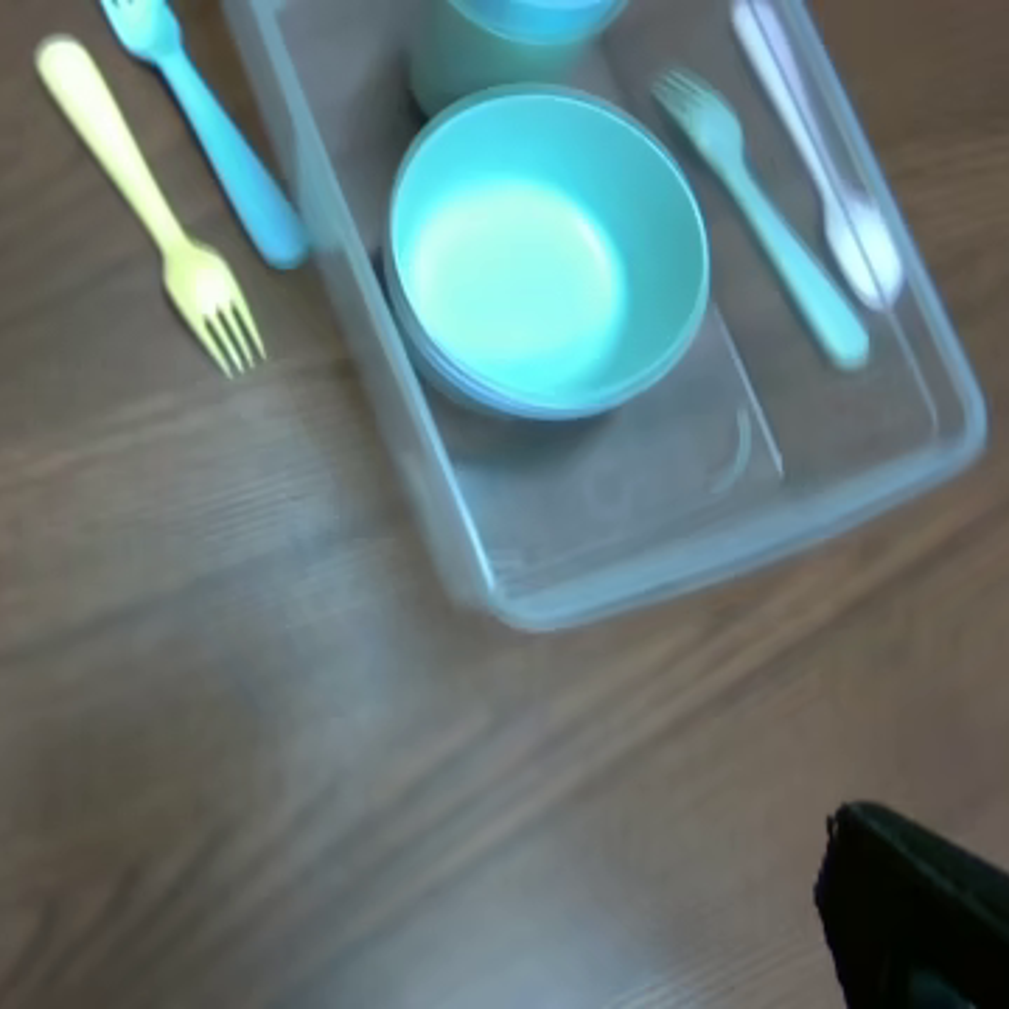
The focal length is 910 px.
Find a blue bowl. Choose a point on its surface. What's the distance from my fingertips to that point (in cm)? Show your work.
Where the fingertips would meet: at (369, 829), depth: about 9.5 cm
Blue bowl: at (547, 264), depth: about 37.5 cm
Ahead = object depth - fingertip depth = 37.5 - 9.5 = 28.0 cm
Right of the fingertips: about 7.1 cm
Down from the fingertips: about -13.4 cm
Straight-line distance = sqrt(ahead^2 + right^2 + down^2) = sqrt(28.0^2 + 7.1^2 + (-13.4)^2) = 31.8 cm
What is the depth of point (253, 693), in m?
0.350
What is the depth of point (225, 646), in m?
0.352
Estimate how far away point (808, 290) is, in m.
0.407
